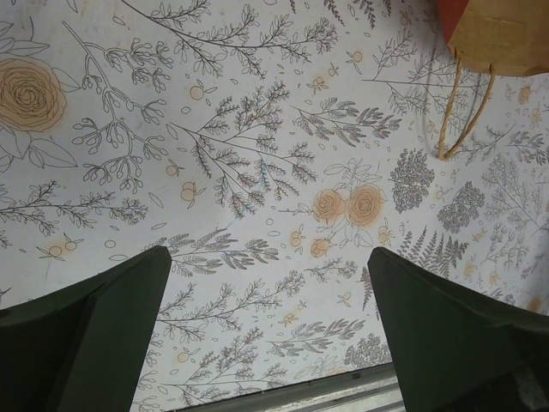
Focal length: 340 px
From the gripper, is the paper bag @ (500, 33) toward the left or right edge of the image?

right

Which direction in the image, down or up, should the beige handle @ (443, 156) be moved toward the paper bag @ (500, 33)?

up

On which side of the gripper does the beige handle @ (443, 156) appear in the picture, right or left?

right

